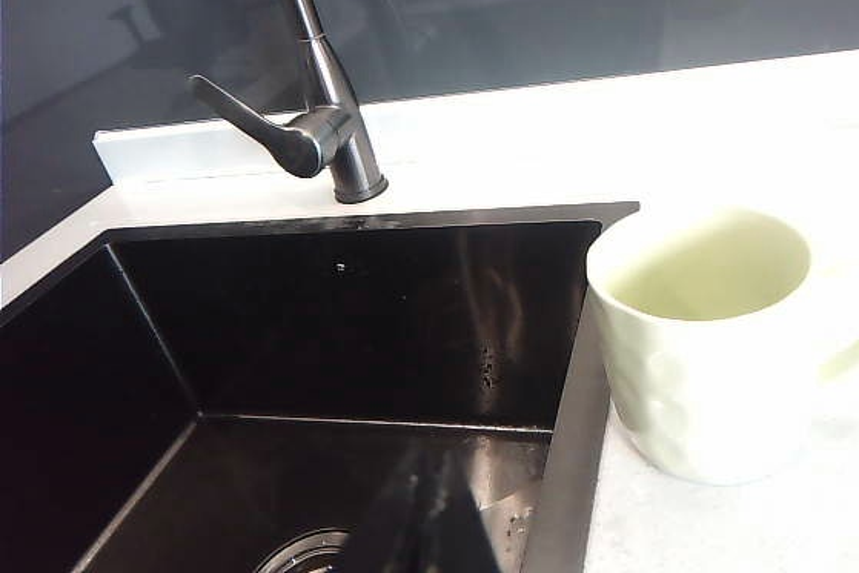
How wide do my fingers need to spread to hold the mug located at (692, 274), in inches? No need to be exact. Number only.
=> 4
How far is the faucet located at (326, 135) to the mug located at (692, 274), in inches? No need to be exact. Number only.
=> 13
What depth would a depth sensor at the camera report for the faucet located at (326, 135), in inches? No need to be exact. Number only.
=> 22
